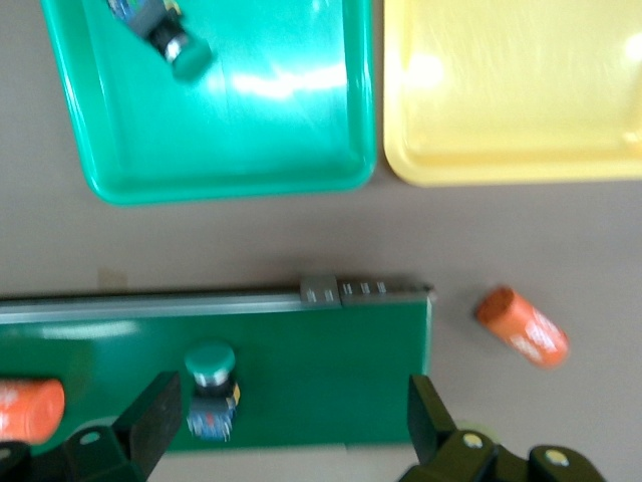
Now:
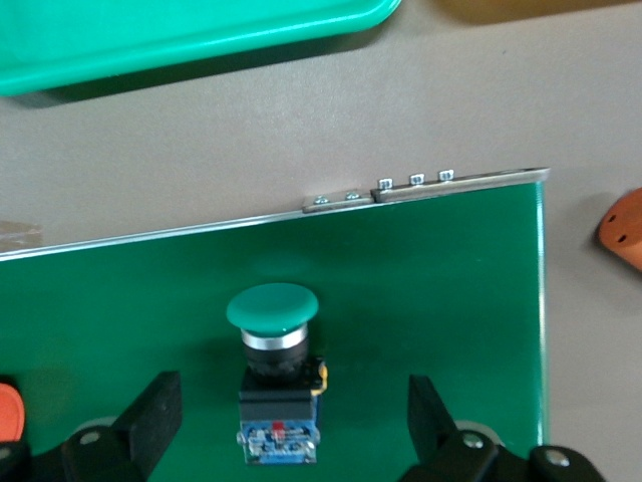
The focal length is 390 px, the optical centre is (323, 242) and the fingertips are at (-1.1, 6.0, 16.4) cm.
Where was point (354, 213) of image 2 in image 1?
[324, 310]
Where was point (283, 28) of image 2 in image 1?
[301, 185]
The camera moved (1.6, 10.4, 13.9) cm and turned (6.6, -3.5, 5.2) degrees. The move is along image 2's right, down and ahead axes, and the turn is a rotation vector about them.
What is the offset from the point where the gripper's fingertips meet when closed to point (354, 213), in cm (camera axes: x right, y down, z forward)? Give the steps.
Match in image 1: (324, 310)
Lens distortion: small
Corrected for the turn = (324, 310) rotated by (-6.6, 3.5, -5.2) degrees = (357, 356)
Disparity in y = 356 - 213 = 143 px
Pixels from centre = 356 - 242 = 114 px
Depth = (focal length × move down - pixels from centre × move ahead) / disparity = (390 × 10.4 - 114 × 13.9) / 143 = (4056 - 1584.6) / 143 = 2471.4 / 143 = 17.3 cm
Right of the camera = (x - centre x) × depth / focal length = (354 - 323) × 17.3 / 390 = 1.4 cm
Down from the camera = (y - centre y) × depth / focal length = (213 - 242) × 17.3 / 390 = -1.3 cm
From the fingertips = (right, down, depth) - fingertips = (1.4, -1.3, 17.3) - (-1.1, 6.0, 16.4) = (2.5, -7.3, 0.9) cm
Between the fingers? no
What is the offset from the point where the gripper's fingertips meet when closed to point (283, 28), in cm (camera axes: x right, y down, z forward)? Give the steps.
Match in image 1: (301, 185)
Lens distortion: small
Corrected for the turn = (301, 185) rotated by (-6.6, 3.5, -5.2) degrees = (322, 231)
Disparity in y = 231 - 28 = 203 px
Pixels from centre = 231 - 242 = -11 px
Depth = (focal length × move down - pixels from centre × move ahead) / disparity = (390 × 10.4 - (-11) × 13.9) / 203 = (4056 - (-152.9)) / 203 = 4208.9 / 203 = 20.7 cm
Right of the camera ≈ -2.2 cm
Down from the camera ≈ -11.5 cm
From the fingertips = (right, down, depth) - fingertips = (-2.2, -11.5, 20.7) - (-1.1, 6.0, 16.4) = (-1.1, -17.5, 4.3) cm
Between the fingers? no
